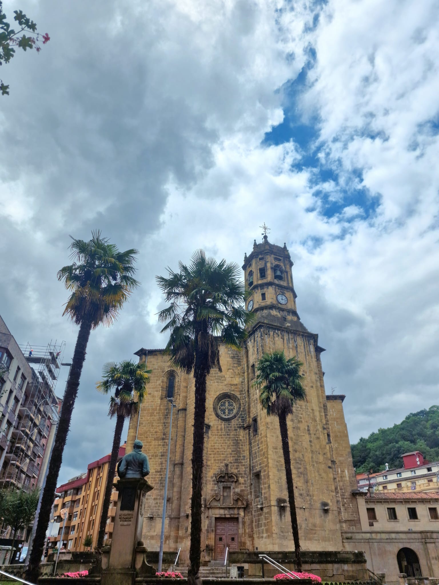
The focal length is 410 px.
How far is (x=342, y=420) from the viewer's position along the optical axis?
117 ft

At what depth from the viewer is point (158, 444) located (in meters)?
31.5

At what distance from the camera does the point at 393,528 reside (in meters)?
30.2

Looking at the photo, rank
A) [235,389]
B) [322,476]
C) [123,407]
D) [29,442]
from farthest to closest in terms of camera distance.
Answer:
[29,442], [235,389], [322,476], [123,407]

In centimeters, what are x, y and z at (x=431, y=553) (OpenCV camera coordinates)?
(1405, 1728, 2720)

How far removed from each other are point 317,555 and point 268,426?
29.8 ft

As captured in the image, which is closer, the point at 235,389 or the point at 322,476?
the point at 322,476

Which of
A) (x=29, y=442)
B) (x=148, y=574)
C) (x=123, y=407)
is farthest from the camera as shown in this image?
(x=29, y=442)

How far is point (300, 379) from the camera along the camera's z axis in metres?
23.7

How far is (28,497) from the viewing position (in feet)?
96.1

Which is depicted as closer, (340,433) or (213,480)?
(213,480)

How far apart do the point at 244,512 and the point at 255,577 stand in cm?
1013

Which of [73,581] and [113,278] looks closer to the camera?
[73,581]

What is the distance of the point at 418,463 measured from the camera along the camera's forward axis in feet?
197

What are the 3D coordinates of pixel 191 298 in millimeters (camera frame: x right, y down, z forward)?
(-1086, 239, 16016)

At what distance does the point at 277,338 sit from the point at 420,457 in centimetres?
4383

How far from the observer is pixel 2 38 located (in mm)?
5512

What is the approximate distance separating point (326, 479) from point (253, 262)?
61.9 feet

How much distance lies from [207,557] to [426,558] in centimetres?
1444

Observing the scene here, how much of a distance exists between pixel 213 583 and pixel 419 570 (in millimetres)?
22646

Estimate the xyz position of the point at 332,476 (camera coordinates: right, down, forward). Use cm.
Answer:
(761, 1239, 2773)

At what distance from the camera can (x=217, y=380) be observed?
32781 mm

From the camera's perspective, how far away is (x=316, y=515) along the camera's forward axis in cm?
2569
